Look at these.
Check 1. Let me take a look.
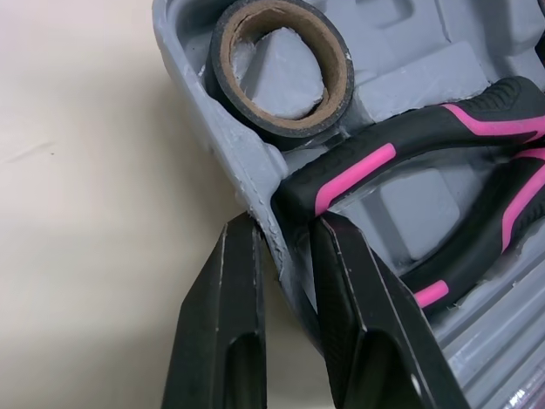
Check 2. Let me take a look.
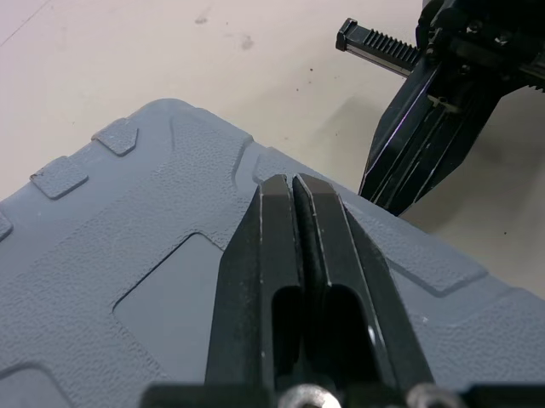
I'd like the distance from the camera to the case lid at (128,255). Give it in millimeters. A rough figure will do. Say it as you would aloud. ninety-seven millimetres
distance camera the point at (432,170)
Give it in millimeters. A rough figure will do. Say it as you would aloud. one hundred thirty-four millimetres
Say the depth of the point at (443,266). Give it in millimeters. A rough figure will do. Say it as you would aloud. eighty-seven millimetres
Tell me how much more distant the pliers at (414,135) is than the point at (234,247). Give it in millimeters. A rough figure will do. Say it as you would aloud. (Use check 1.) twenty-two millimetres
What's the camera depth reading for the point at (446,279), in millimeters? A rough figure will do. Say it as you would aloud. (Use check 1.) one hundred one millimetres
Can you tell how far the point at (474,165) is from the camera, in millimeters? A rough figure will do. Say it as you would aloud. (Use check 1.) one hundred twenty-two millimetres
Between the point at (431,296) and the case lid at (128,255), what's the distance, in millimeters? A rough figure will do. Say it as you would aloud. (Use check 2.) eighty-four millimetres
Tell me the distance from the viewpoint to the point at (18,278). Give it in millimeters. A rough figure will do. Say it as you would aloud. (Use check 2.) ninety-two millimetres
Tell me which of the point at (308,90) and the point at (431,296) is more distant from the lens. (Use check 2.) the point at (308,90)
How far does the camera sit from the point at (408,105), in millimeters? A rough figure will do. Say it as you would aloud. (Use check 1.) one hundred five millimetres
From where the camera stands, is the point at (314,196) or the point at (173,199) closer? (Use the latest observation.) the point at (314,196)
